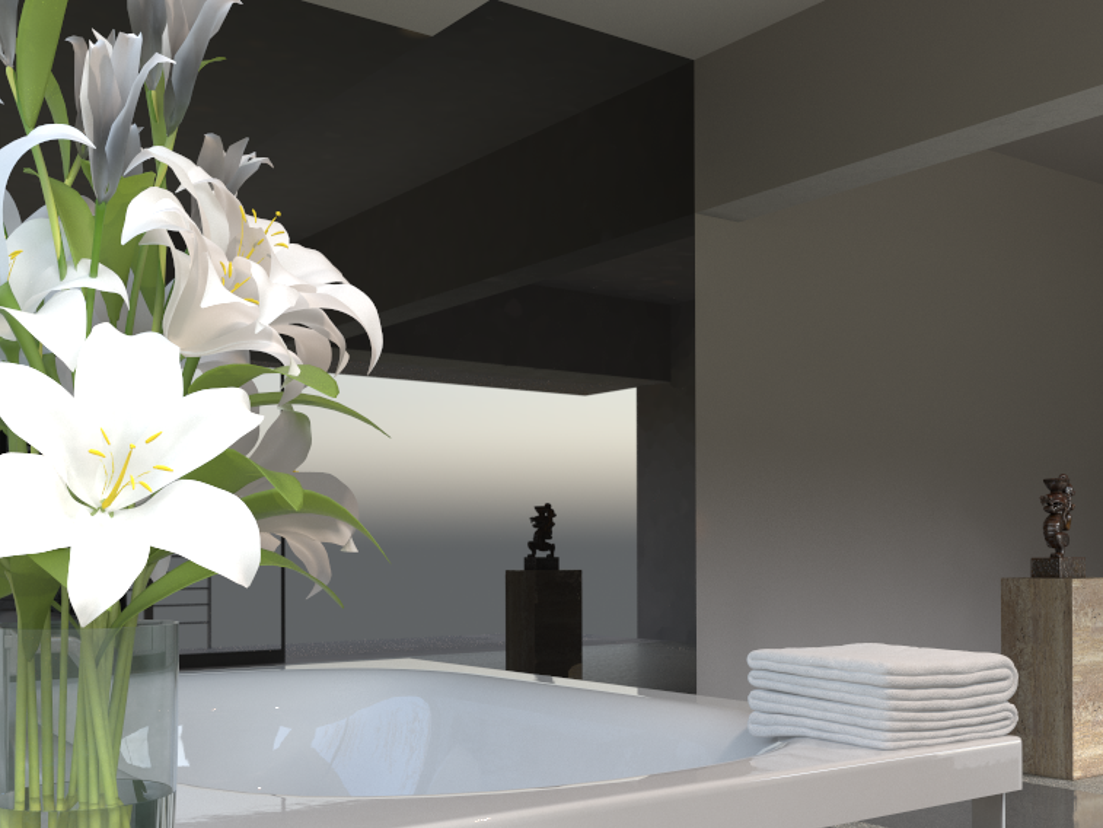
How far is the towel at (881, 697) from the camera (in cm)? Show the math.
Edges: (748, 695), (1013, 695)
Real span ≈ 42.8 cm
Apparent span = 1013 − 748 = 265 px
Focal length ≈ 1290 px
Distance = focal length × real span ÷ apparent span = 1290 × 42.8 ÷ 265 = 208.3 cm
